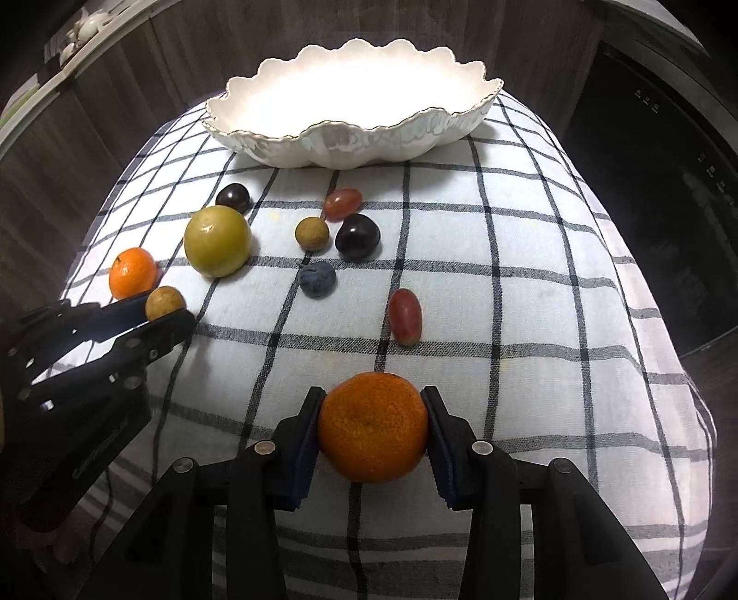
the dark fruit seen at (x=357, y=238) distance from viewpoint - 16 centimeters
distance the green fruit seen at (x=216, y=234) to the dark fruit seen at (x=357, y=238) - 9 centimeters
